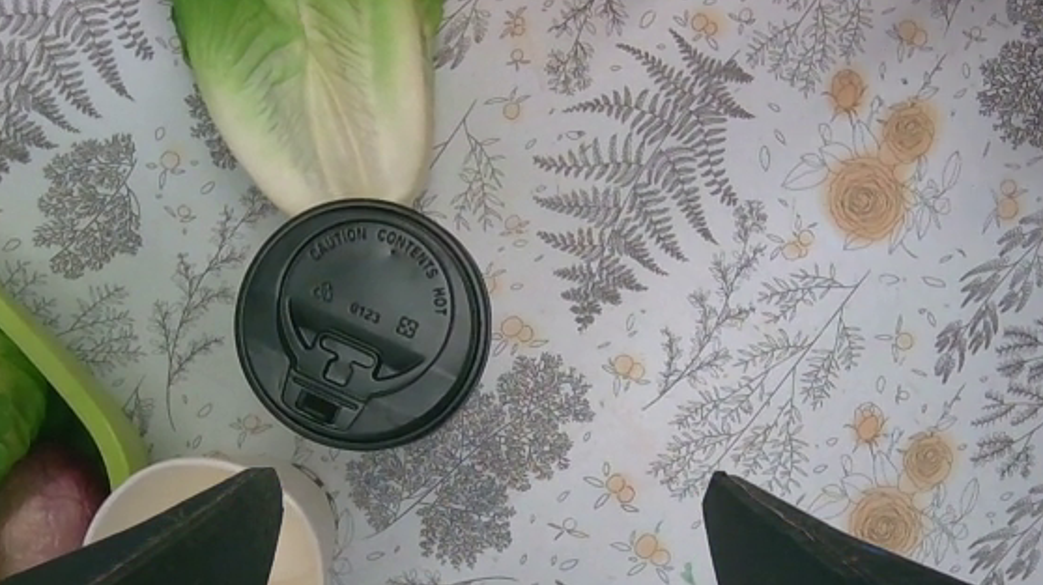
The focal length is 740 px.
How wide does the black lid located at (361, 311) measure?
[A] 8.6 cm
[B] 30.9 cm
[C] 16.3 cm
A
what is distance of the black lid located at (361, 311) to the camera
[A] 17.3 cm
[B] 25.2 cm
B
